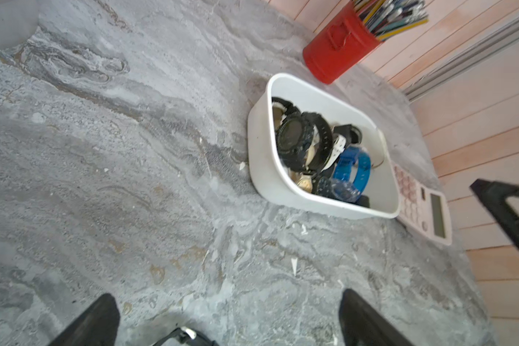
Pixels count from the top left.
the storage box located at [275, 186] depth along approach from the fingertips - 16.9 cm
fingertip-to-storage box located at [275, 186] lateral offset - right: 5.1 cm
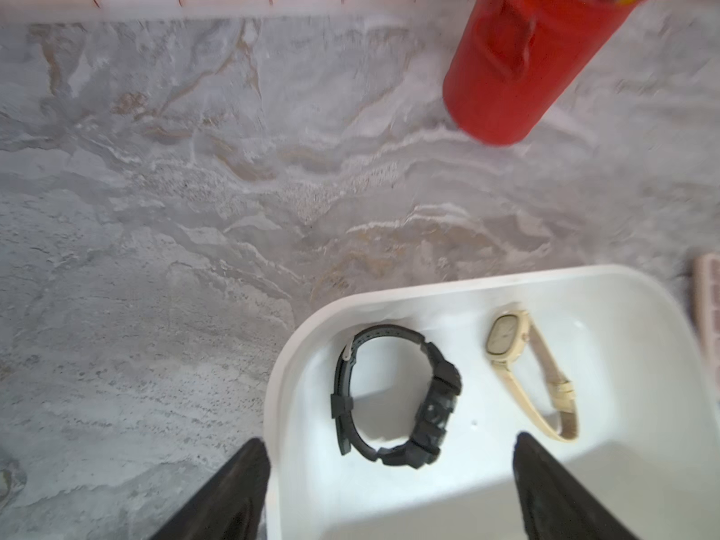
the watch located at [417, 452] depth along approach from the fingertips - 3.8 cm
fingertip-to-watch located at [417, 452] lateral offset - right: 1.4 cm
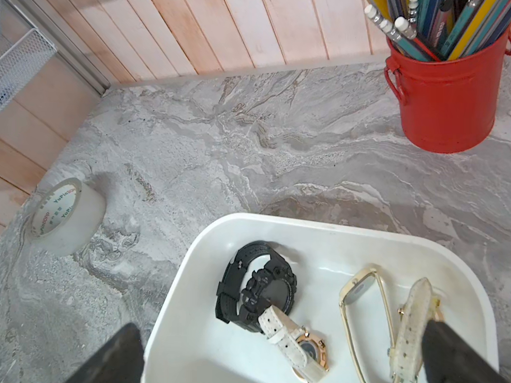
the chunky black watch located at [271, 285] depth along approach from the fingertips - 14.4 cm
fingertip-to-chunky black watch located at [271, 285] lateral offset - left: 1.5 cm
